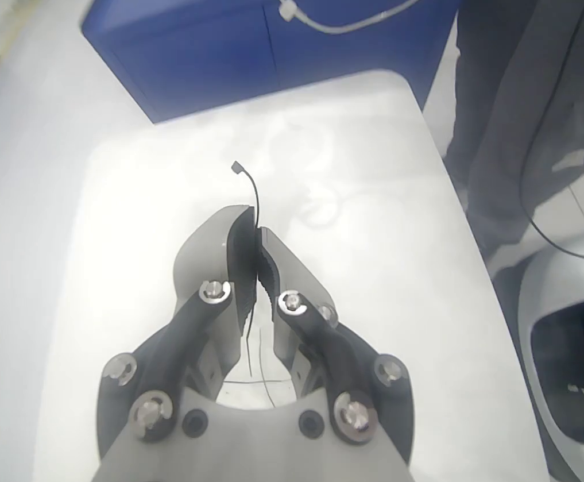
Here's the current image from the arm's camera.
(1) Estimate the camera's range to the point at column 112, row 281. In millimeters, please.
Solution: 388 millimetres
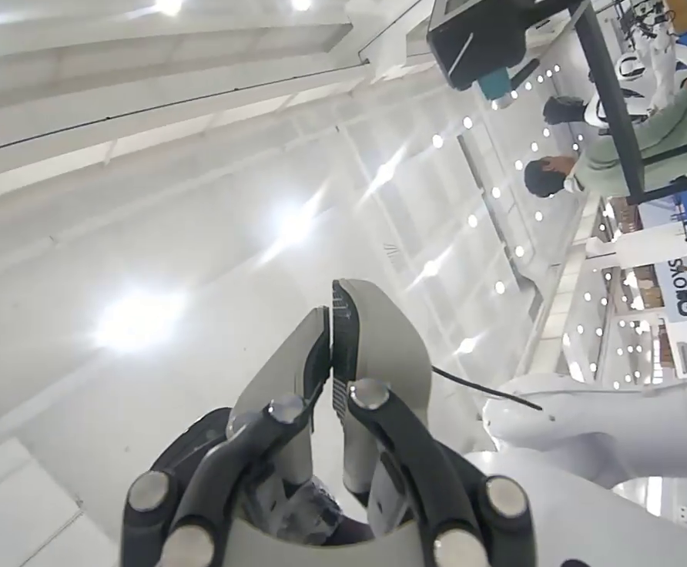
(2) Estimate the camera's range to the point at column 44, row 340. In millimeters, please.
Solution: 2665 millimetres
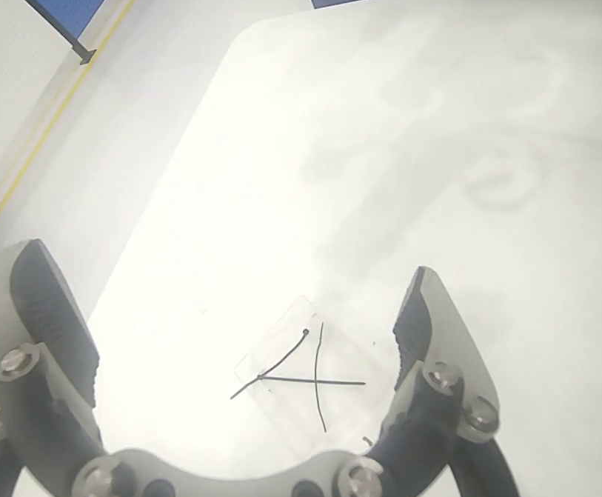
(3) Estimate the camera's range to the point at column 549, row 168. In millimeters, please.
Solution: 327 millimetres
